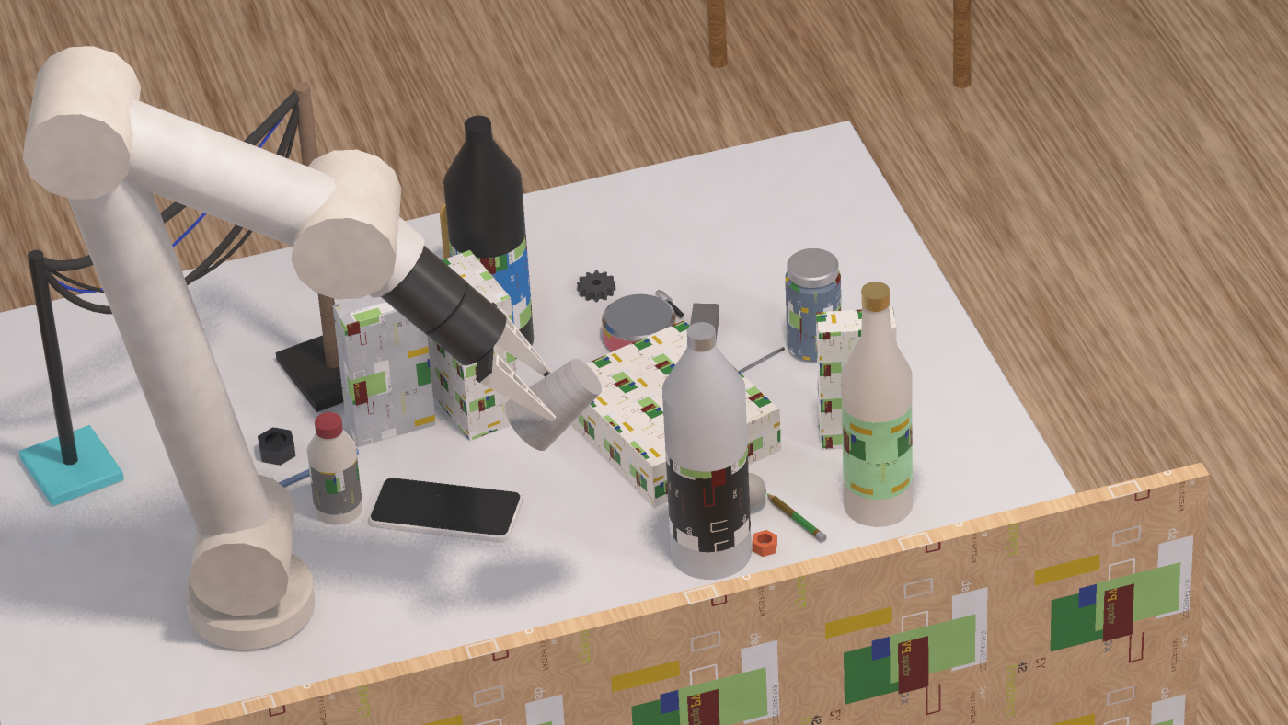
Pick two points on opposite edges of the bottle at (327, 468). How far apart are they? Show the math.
Physical span ≈ 5.3 cm
Edge pixels: (309, 471), (357, 465)
Span in the image = √((357 - 309)² + (471 - 465)²) = 48 px
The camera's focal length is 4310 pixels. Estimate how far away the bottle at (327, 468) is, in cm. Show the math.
Distance from the camera = focal length × physical span / span in the image = 4310 × 5.3 / 48 = 475.9 cm
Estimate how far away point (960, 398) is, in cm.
487.1
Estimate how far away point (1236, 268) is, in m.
6.22
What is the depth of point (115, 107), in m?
4.20
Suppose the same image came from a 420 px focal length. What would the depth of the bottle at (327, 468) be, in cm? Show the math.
Distance from the camera = focal length × physical span / span in the image = 420 × 5.3 / 48 = 46.4 cm
